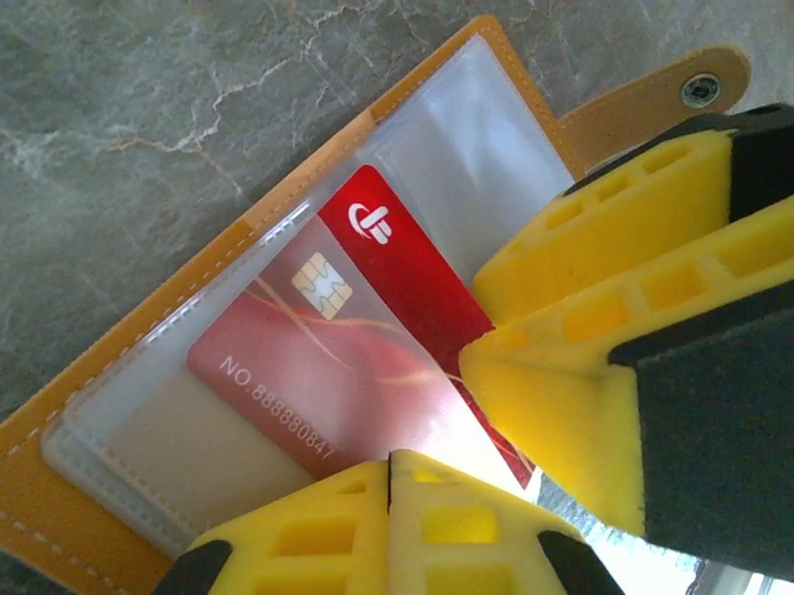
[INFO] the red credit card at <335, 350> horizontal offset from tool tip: Left: 0.012 meters
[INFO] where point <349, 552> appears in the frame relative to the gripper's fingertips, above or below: Below
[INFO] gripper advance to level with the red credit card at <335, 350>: 0.008 meters
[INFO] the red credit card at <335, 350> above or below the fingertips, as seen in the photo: Above
